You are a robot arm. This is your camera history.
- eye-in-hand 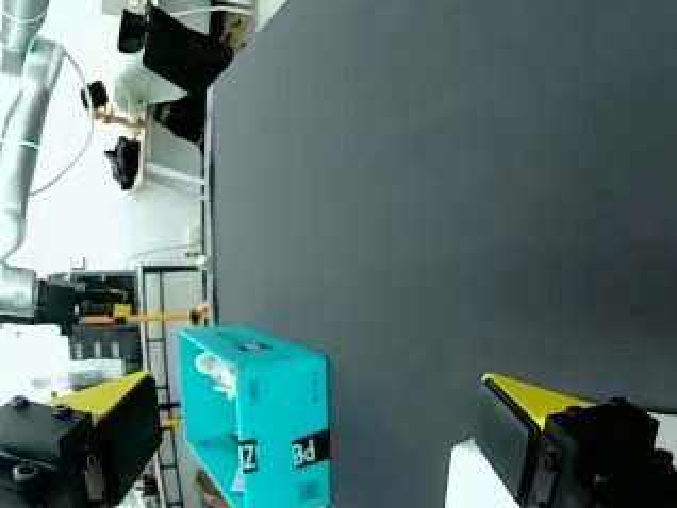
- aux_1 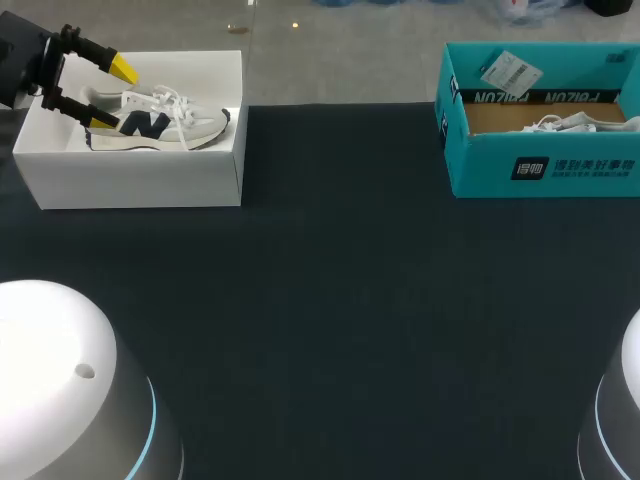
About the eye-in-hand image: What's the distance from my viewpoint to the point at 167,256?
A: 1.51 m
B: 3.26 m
B
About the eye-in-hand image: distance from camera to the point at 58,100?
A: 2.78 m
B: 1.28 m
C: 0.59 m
A
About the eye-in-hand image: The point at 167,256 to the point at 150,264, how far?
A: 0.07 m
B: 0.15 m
B
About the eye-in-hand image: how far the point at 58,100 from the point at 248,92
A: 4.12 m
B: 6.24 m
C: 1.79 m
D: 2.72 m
D
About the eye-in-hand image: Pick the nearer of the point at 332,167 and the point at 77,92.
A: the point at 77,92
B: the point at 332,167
B
